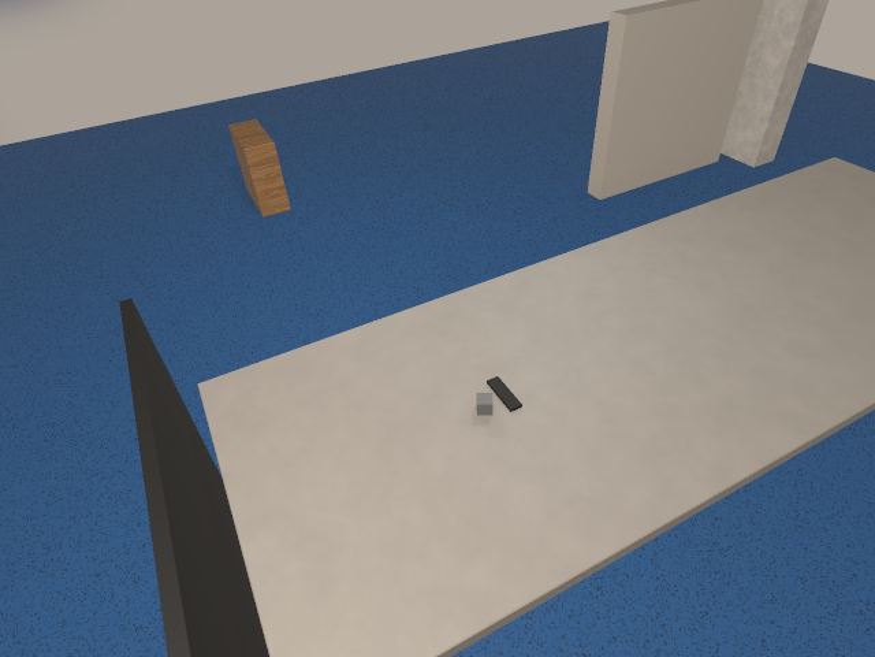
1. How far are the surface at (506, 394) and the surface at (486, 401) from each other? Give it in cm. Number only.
6
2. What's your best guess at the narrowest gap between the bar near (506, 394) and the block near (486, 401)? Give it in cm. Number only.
2
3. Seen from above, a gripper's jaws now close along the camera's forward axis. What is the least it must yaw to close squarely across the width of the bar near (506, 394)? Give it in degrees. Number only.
63
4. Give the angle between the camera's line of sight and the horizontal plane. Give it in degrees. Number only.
40
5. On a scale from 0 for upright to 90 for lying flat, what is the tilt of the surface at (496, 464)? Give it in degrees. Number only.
90
